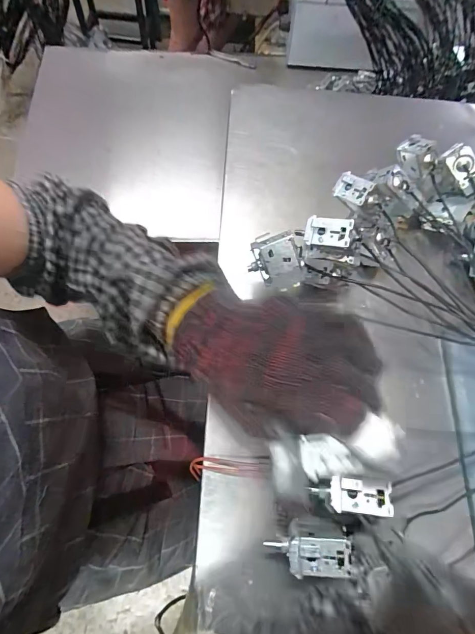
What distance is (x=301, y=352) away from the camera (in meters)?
0.199

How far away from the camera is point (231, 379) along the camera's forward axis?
21.3 centimetres

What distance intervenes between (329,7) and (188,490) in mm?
1111

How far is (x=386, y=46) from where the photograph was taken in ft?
1.978

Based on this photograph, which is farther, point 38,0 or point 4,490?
point 38,0

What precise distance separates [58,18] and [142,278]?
1843 millimetres

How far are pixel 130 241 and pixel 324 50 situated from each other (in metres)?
0.989

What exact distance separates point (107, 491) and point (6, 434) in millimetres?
205

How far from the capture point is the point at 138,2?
177.5cm

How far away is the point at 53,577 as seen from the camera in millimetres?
275

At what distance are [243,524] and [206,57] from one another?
3.653 feet

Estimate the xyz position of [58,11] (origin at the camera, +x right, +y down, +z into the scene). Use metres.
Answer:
(-0.719, -1.220, 1.444)

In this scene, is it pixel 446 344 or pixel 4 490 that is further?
pixel 446 344

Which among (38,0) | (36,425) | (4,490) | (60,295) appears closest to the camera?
(4,490)

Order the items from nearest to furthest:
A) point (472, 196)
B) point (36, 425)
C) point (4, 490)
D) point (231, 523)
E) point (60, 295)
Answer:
point (4, 490), point (36, 425), point (231, 523), point (60, 295), point (472, 196)

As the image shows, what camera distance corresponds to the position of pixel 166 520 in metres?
0.497

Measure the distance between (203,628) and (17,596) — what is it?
13.0 cm

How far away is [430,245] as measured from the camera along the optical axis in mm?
407

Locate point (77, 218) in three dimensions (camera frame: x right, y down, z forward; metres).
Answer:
(-0.135, -0.083, 0.299)

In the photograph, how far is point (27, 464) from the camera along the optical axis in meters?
0.239

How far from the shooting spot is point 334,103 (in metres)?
0.482

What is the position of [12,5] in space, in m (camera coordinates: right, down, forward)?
(-0.881, -1.217, 1.411)

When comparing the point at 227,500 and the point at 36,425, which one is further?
the point at 227,500
